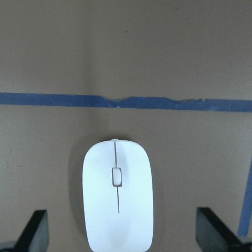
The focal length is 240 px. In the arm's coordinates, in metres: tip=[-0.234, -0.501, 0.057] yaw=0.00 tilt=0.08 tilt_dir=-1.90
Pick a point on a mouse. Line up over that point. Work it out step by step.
Mouse: at (117, 194)
Going straight down, the gripper lands at: (118, 189)
Offset right in the image ≈ -0.001 m
Offset up in the image ≈ -0.004 m
Image right, in the arm's axes = (cos(yaw), sin(yaw)) = (cos(0.00), sin(0.00)) = (1.000, 0.000)
Image up, in the arm's axes = (-sin(yaw), cos(yaw)) = (0.000, 1.000)
Move = offset right × image right + offset up × image up = -0.001 × (1.000, 0.000) + (-0.004) × (0.000, 1.000) = (-0.001, -0.004) m
New position = tip + move = (-0.234, -0.501) + (-0.001, -0.004) = (-0.235, -0.505) m
Distance to move = √((-0.001)² + (-0.004)²) = 0.004 m
Already lined up (within 0.02 m)? 0.004 < 0.02, so yes
